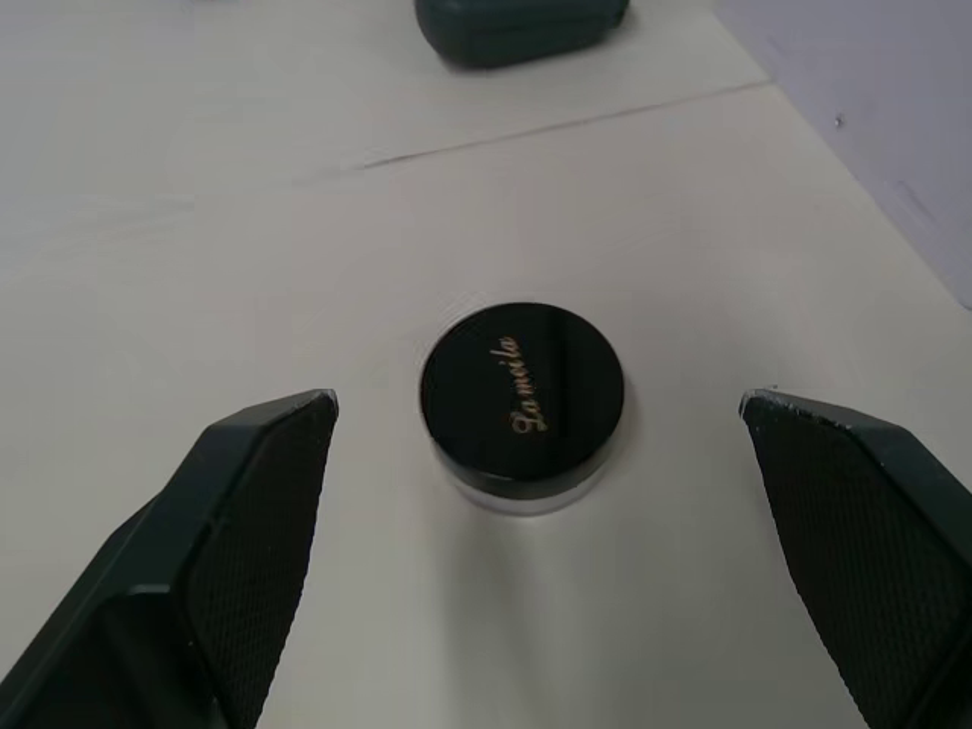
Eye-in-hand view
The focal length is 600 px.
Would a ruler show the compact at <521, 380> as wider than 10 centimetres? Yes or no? No.
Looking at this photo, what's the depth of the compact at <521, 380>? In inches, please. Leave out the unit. 6.3
